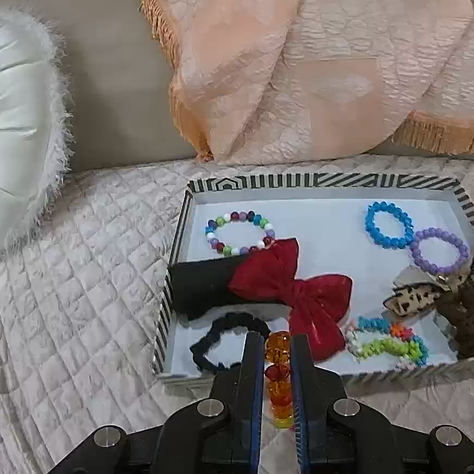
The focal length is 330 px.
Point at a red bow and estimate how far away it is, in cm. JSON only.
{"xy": [319, 300], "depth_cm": 28.3}
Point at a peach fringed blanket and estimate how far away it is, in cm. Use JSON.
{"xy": [309, 34], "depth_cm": 33.8}
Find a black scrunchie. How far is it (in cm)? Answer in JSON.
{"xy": [231, 320], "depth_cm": 29.2}
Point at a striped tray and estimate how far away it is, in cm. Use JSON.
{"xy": [315, 208], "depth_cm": 38.4}
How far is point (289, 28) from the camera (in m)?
0.33
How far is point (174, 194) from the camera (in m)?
0.42
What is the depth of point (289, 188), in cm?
38.2
